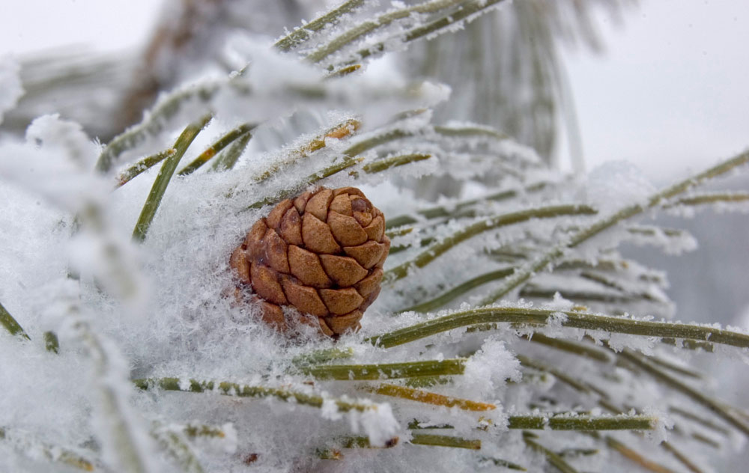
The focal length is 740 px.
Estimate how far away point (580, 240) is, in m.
0.120
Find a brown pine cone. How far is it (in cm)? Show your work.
Location: (315, 259)
Endpoints: (239, 292), (384, 223)
Size in pixels = √((384 − 239)² + (292 − 223)²) = 161 px
Real size ≈ 2.0 cm
Distance = focal length × real size ÷ size in pixels = 740 × 2.0 ÷ 161 = 9.2 cm
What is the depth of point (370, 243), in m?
0.091
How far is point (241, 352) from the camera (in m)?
0.092
